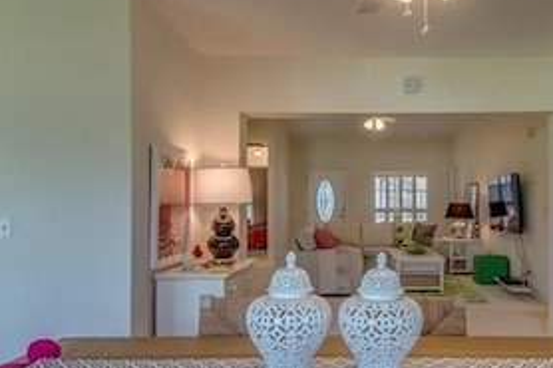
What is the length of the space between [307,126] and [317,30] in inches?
244

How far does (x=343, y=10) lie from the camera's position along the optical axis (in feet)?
13.0

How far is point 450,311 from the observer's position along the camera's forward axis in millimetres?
2184

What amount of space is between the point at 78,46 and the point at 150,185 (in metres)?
0.86

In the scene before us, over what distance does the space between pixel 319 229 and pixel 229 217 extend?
157 inches

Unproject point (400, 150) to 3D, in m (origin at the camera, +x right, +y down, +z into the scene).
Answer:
(2.53, -0.65, 12.17)

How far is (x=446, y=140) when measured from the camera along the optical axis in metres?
12.0

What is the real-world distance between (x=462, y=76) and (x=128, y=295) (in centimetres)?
321

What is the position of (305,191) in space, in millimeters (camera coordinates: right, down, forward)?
(624, 194, 12200)

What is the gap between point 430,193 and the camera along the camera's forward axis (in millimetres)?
12109

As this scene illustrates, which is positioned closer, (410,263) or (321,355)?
(321,355)

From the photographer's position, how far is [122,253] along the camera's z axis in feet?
11.7

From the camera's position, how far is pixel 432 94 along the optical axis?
200 inches

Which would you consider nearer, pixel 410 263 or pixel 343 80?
pixel 343 80

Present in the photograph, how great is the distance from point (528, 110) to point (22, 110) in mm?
3763

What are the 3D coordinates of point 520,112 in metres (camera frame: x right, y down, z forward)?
(2.07, -0.60, 5.05)

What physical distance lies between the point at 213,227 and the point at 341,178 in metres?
7.68

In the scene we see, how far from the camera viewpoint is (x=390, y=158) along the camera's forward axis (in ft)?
40.0

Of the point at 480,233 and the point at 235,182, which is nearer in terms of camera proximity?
the point at 235,182

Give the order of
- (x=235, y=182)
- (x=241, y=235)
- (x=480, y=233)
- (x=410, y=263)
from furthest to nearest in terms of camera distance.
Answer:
1. (x=480, y=233)
2. (x=410, y=263)
3. (x=241, y=235)
4. (x=235, y=182)

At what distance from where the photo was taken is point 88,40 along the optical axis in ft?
12.2

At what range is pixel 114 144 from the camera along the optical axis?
3629 mm

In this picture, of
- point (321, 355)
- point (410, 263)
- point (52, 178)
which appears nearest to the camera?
point (321, 355)
